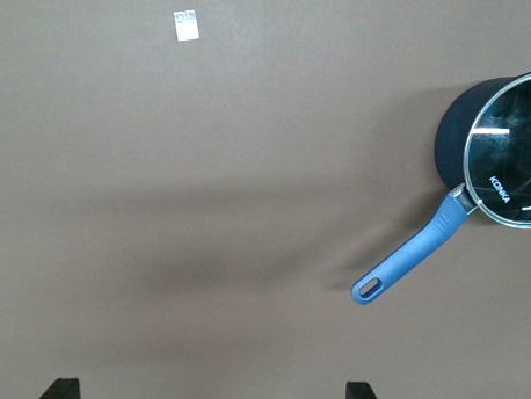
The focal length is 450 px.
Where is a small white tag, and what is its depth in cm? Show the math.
Location: (184, 24)
Edge pixels: (184, 11), (188, 41)
Apparent size = √((188 - 184)² + (41 - 11)²) = 30 px
Actual size ≈ 3.2 cm
Distance = focal length · actual size / apparent size = 450 · 3.2 / 30 = 48.0 cm
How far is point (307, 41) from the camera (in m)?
0.518
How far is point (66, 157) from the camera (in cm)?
53.7
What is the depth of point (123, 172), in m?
0.543
